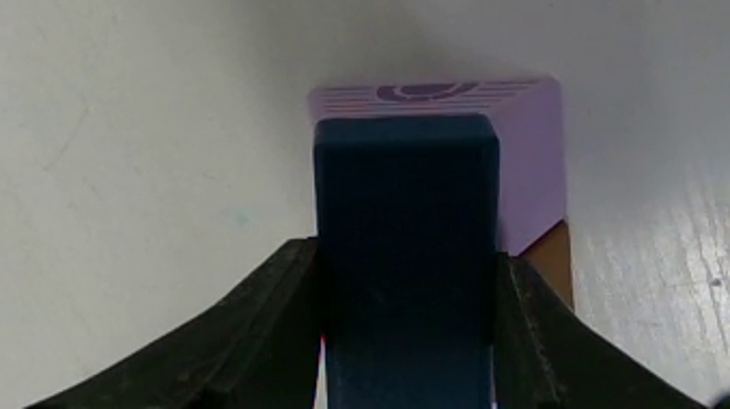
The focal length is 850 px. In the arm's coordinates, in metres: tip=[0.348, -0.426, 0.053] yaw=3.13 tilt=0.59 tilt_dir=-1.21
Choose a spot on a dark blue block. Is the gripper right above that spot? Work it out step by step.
Dark blue block: pixel (405, 235)
Where the gripper would land: (407, 270)
Gap right in the picture ≈ 0.002 m
Gap up in the picture ≈ 0.010 m
Picture right, in the arm's axes = (cos(yaw), sin(yaw)) = (cos(3.13), sin(3.13)) = (-1.000, 0.012)
Picture up, in the arm's axes = (-sin(yaw), cos(yaw)) = (-0.012, -1.000)
Move = gap right × picture right + gap up × picture up = 0.002 × (-1.000, 0.012) + 0.010 × (-0.012, -1.000) = (-0.002, -0.010) m
Goal = tip + move = (0.348, -0.426) + (-0.002, -0.010) = (0.346, -0.436) m
Distance to move = √((-0.002)² + (-0.010)²) = 0.010 m
Lined up (within 0.02 m)? 0.010 < 0.02, so yes
